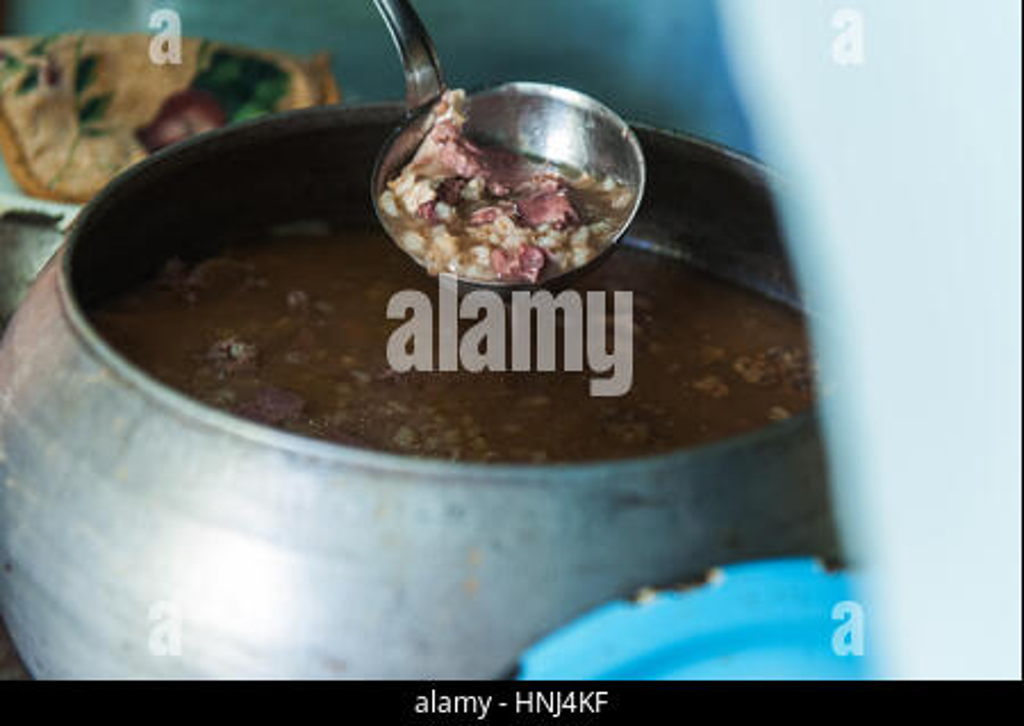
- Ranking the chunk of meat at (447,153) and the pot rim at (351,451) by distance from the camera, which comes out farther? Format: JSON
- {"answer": "chunk of meat"}
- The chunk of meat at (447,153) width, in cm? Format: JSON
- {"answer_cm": 3}
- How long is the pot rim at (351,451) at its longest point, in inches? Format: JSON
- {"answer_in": 10}
